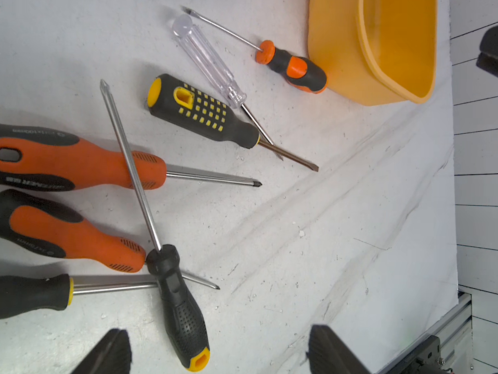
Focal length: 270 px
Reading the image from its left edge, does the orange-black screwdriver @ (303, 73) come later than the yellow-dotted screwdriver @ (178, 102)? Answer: yes
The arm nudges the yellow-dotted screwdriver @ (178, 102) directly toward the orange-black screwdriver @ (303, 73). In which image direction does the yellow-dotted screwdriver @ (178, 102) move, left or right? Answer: right
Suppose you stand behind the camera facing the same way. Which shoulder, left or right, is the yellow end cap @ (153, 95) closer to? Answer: left
